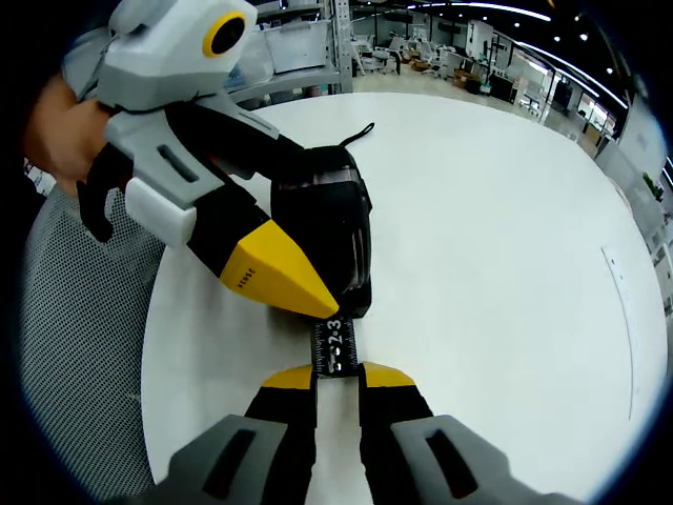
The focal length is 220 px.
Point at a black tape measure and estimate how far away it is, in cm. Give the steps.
Position in the image: (332, 342)
Opposite edges: (312, 348), (354, 345)
Apparent size = √((354 − 312)² + (348 − 345)²) = 42 px
Actual size ≈ 2.2 cm
Depth = focal length × actual size / apparent size = 220 × 2.2 / 42 = 11.5 cm
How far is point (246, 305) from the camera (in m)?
0.151
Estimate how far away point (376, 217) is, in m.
0.187
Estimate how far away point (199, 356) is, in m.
0.131
